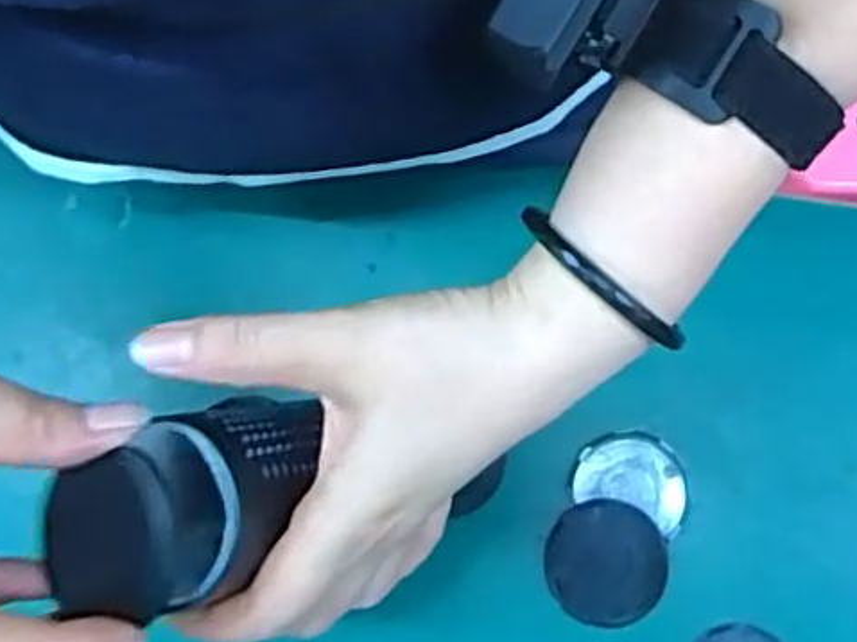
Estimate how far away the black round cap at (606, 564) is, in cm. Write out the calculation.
Edge pixels: (604, 499), (605, 629)
Actual span: about 5.5 cm
Span in the image = sqrt((605 - 604)^2 + (629 - 499)^2) = 130 px
Focal length: about 1030 px
Depth = focal length * actual span / span in the image = 1030 * 5.5 / 130 = 43.6 cm
